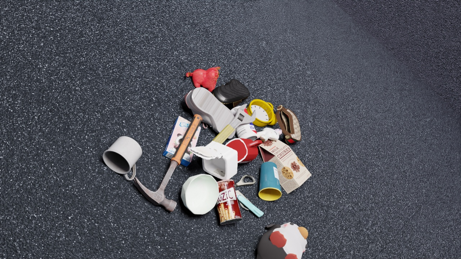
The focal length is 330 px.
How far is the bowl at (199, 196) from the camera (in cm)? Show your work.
Edge pixels: (200, 174), (200, 214)
True size across the view: about 11.9 cm
Apparent size = 214 - 174 = 40 px
Distance from the camera = focal length * true size / apparent size = 330 * 11.9 / 40 = 98.2 cm
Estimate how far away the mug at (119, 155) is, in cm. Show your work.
Edge pixels: (103, 152), (135, 174)
True size across the view: about 10.7 cm
Apparent size = sqrt((135 - 103)^2 + (174 - 152)^2) = 39 px
Distance from the camera = focal length * true size / apparent size = 330 * 10.7 / 39 = 90.5 cm
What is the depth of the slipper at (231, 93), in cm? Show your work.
Edge pixels: (220, 101), (243, 84)
True size across the view: about 11.2 cm
Apparent size = sqrt((243 - 220)^2 + (101 - 84)^2) = 29 px
Distance from the camera = focal length * true size / apparent size = 330 * 11.2 / 29 = 127.4 cm
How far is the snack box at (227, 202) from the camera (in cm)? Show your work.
Edge pixels: (223, 180), (231, 223)
True size across the view: about 13.3 cm
Apparent size = sqrt((231 - 223)^2 + (223 - 180)^2) = 44 px
Distance from the camera = focal length * true size / apparent size = 330 * 13.3 / 44 = 99.8 cm
